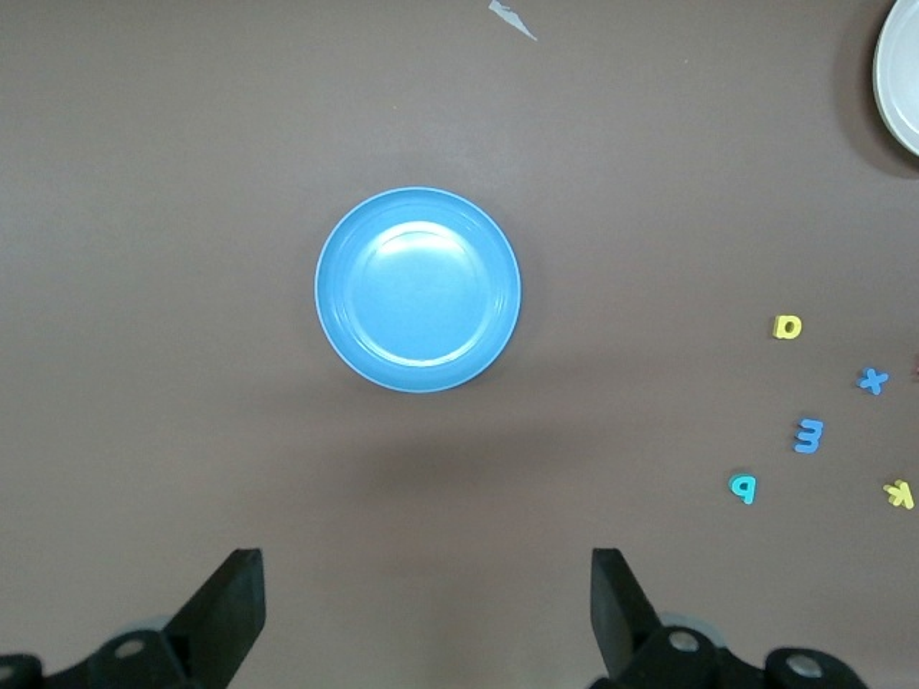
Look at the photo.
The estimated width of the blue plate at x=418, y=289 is 20 cm.
